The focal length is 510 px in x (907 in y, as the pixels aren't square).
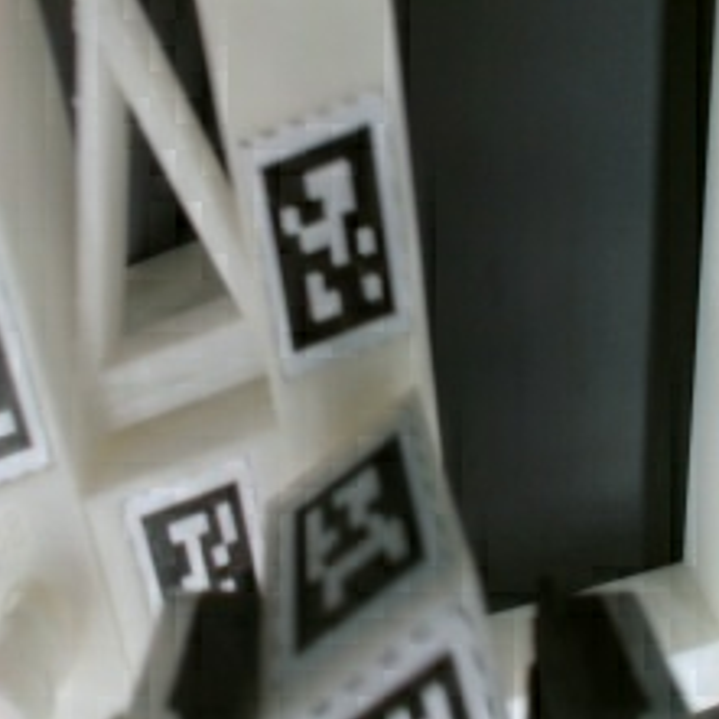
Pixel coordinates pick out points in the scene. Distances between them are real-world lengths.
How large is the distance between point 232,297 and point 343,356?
0.03 metres

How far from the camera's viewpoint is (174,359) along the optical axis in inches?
4.18

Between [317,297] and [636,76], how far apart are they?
133 millimetres

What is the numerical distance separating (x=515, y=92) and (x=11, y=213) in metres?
0.14

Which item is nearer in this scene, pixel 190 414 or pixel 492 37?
pixel 190 414

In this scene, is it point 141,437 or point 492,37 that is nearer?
point 141,437

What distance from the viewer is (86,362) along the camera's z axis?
108 mm

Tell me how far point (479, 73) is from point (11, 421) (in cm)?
14.1

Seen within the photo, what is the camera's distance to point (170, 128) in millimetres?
103

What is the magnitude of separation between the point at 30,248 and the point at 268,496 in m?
0.05

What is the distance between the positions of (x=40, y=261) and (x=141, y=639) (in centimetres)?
4.8

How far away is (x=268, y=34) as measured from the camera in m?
0.09

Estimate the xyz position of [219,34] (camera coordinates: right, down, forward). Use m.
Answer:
(-0.024, -0.032, 0.089)

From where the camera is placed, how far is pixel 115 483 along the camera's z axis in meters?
0.10

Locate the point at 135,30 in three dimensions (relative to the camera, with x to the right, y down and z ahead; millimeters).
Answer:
(-44, -37, 102)

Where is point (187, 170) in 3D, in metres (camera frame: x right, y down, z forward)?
(-0.034, -0.021, 0.103)

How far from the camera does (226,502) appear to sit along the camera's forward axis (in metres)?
0.10

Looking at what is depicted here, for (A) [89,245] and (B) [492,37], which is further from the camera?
(B) [492,37]

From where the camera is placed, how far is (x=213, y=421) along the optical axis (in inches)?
4.15

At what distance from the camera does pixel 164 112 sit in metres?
0.10

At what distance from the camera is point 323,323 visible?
99 mm
